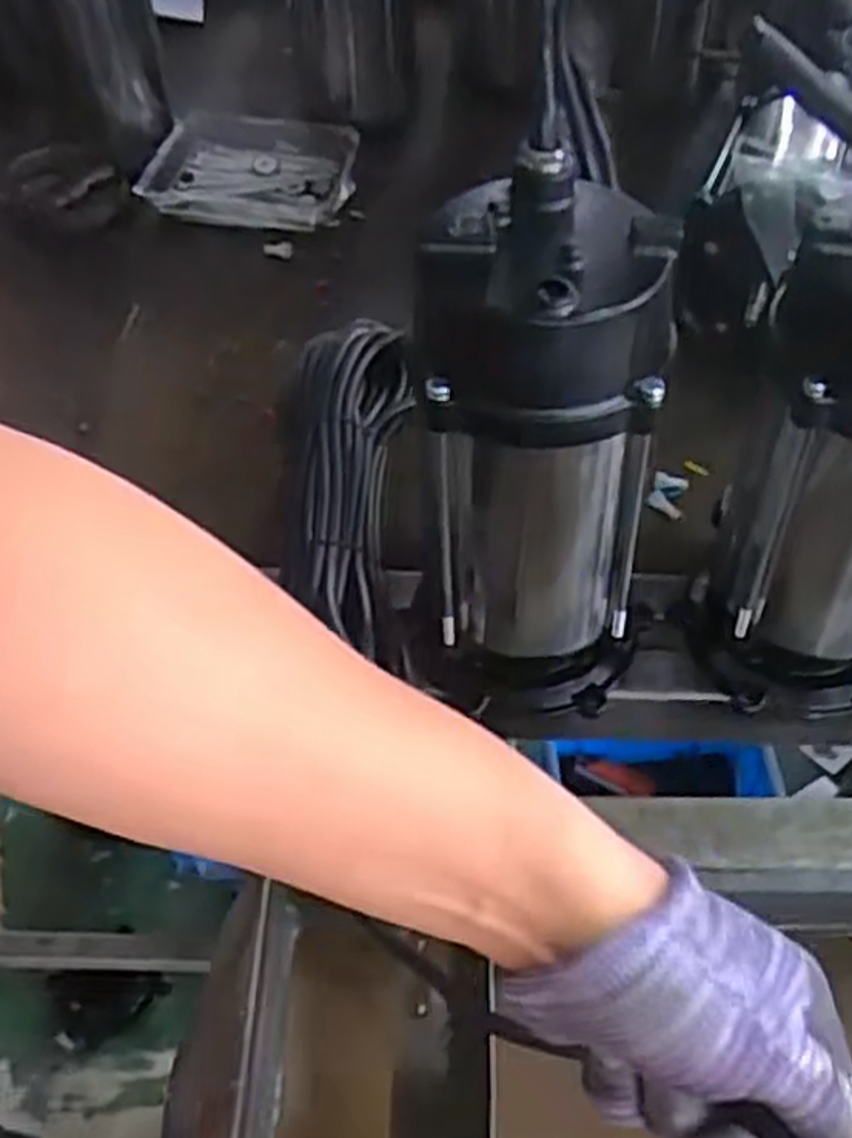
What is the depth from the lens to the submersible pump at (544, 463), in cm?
55.6
